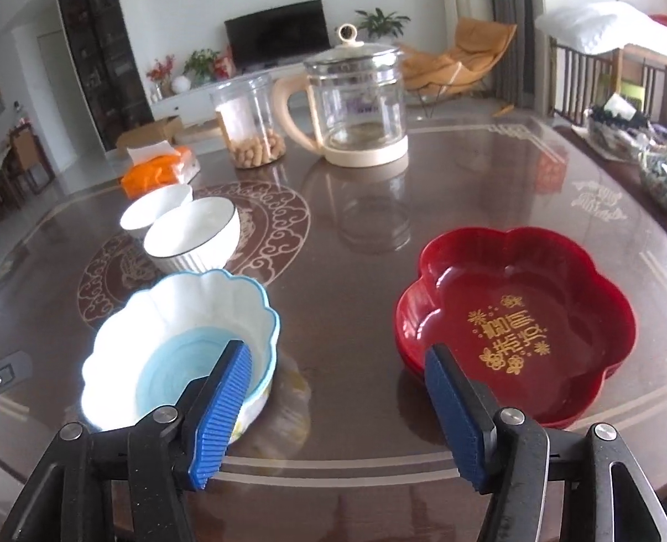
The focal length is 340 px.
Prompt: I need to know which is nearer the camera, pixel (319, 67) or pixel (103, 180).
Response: Pixel (319, 67).

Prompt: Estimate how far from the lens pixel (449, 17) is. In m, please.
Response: 2.04 meters.

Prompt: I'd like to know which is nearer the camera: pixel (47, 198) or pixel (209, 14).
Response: Pixel (209, 14).

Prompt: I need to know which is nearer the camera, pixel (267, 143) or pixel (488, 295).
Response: Pixel (488, 295).

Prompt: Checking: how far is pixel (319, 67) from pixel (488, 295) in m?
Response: 0.38 meters.

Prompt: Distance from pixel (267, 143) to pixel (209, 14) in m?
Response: 2.81 meters.

